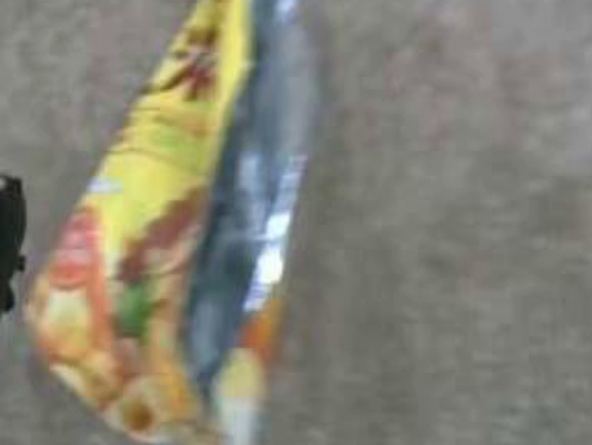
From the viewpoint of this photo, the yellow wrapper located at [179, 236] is 15.0 cm away.
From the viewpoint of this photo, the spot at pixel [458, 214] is 16.8 cm away.
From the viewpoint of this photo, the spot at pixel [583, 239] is 16.8 cm away.
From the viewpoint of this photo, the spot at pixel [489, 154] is 17.1 cm away.
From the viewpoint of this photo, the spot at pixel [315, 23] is 17.6 cm away.
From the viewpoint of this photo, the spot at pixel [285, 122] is 16.5 cm away.
